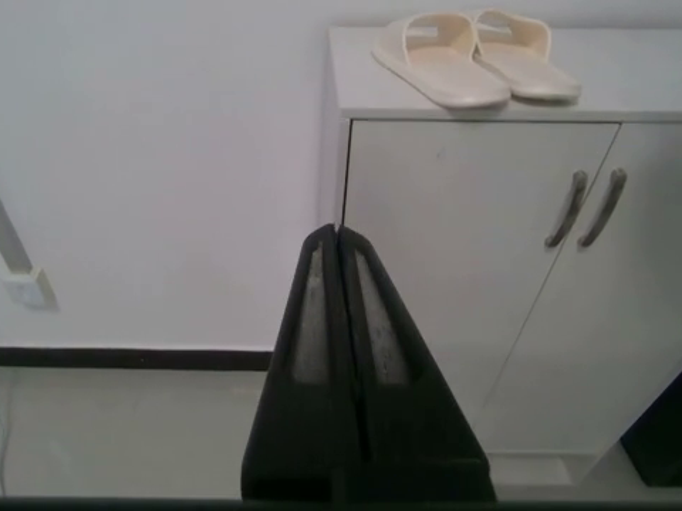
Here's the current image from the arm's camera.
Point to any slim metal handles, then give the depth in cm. (570, 210), 44.2 cm
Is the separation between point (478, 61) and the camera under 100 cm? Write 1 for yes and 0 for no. 1
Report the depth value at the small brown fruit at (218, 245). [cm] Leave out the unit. Not in this picture
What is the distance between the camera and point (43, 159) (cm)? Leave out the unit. 63.1
